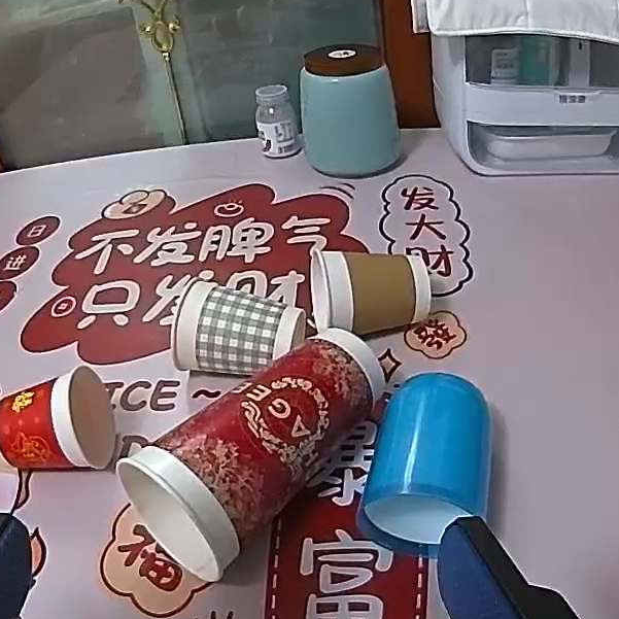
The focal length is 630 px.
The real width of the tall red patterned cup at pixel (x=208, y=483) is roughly 7.1 centimeters.
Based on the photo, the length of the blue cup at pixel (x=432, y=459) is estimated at 11.2 centimeters.
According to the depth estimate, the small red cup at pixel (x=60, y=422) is 40.6 centimeters from the camera.
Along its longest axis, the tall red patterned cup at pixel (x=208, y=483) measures 18.0 centimeters.
